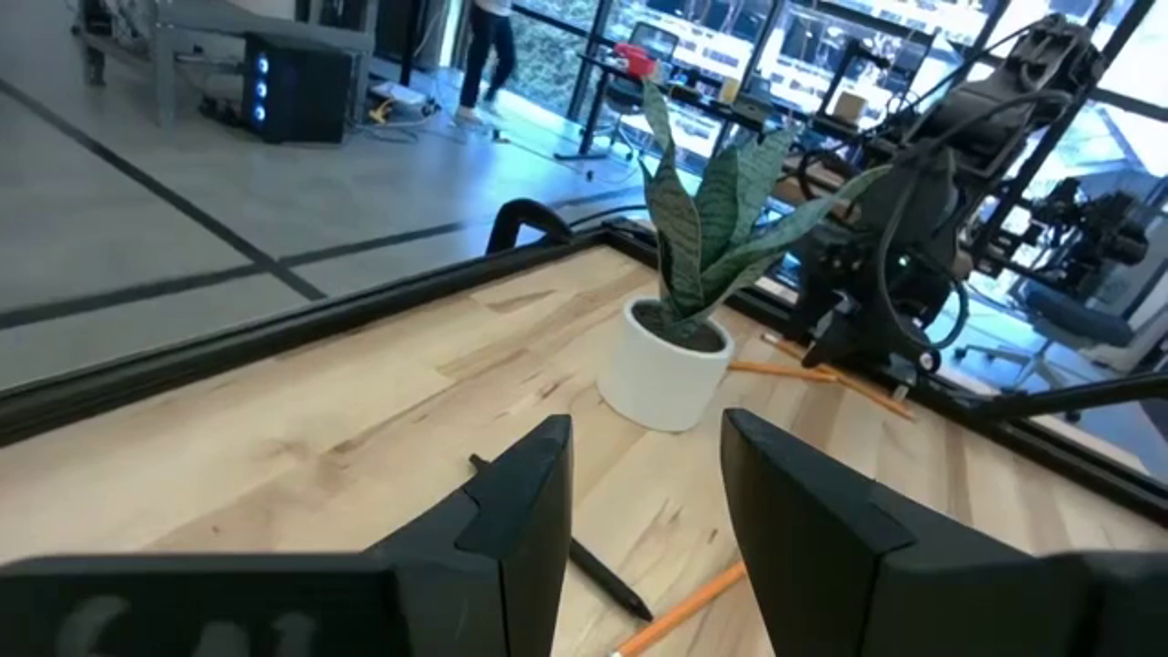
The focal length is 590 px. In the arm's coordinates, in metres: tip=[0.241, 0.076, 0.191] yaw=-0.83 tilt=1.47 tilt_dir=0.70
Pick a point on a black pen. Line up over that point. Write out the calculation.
Black pen: at (590, 564)
Going straight down, the gripper lands: below the picture
Offset right in the picture ≈ 0.057 m
Offset up in the picture ≈ 0.154 m
Picture right, in the arm's axes = (cos(yaw), sin(yaw)) = (cos(-0.83), sin(-0.83)) = (0.675, -0.738)
Picture up, in the arm's axes = (-sin(yaw), cos(yaw)) = (0.738, 0.675)
Move = offset right × picture right + offset up × picture up = 0.057 × (0.675, -0.738) + 0.154 × (0.738, 0.675) = (0.152, 0.062) m
Goal = tip + move = (0.241, 0.076) + (0.152, 0.062) = (0.393, 0.138) m
Distance to move = √(0.152² + 0.062²) = 0.164 m
Lined up already (within 0.02 m)? 0.164 ≥ 0.02, so no
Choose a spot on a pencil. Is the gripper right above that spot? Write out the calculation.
Pencil: at (723, 583)
Going straight down, the gripper lands: below the picture
Offset right in the picture ≈ 0.143 m
Offset up in the picture ≈ 0.165 m
Picture right, in the arm's axes = (cos(yaw), sin(yaw)) = (cos(-0.83), sin(-0.83)) = (0.675, -0.738)
Picture up, in the arm's axes = (-sin(yaw), cos(yaw)) = (0.738, 0.675)
Move = offset right × picture right + offset up × picture up = 0.143 × (0.675, -0.738) + 0.165 × (0.738, 0.675) = (0.218, 0.006) m
Goal = tip + move = (0.241, 0.076) + (0.218, 0.006) = (0.459, 0.082) m
Distance to move = √(0.218² + 0.006²) = 0.218 m
Lined up (within 0.02 m)? 0.218 ≥ 0.02, so no
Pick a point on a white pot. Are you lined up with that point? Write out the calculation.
White pot: at (659, 382)
Going straight down, the gripper lands: below the picture
Offset right in the picture ≈ 0.098 m
Offset up in the picture ≈ 0.309 m
Picture right, in the arm's axes = (cos(yaw), sin(yaw)) = (cos(-0.83), sin(-0.83)) = (0.675, -0.738)
Picture up, in the arm's axes = (-sin(yaw), cos(yaw)) = (0.738, 0.675)
Move = offset right × picture right + offset up × picture up = 0.098 × (0.675, -0.738) + 0.309 × (0.738, 0.675) = (0.294, 0.136) m
Goal = tip + move = (0.241, 0.076) + (0.294, 0.136) = (0.535, 0.212) m
Distance to move = √(0.294² + 0.136²) = 0.324 m
Lined up (within 0.02 m)? 0.324 ≥ 0.02, so no
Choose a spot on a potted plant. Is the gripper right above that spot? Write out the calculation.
Potted plant: at (716, 254)
Going straight down, the gripper lands: below the picture
Offset right in the picture ≈ 0.106 m
Offset up in the picture ≈ 0.342 m
Picture right, in the arm's axes = (cos(yaw), sin(yaw)) = (cos(-0.83), sin(-0.83)) = (0.675, -0.738)
Picture up, in the arm's axes = (-sin(yaw), cos(yaw)) = (0.738, 0.675)
Move = offset right × picture right + offset up × picture up = 0.106 × (0.675, -0.738) + 0.342 × (0.738, 0.675) = (0.324, 0.153) m
Goal = tip + move = (0.241, 0.076) + (0.324, 0.153) = (0.565, 0.229) m
Distance to move = √(0.324² + 0.153²) = 0.358 m
Lined up (within 0.02 m)? 0.358 ≥ 0.02, so no
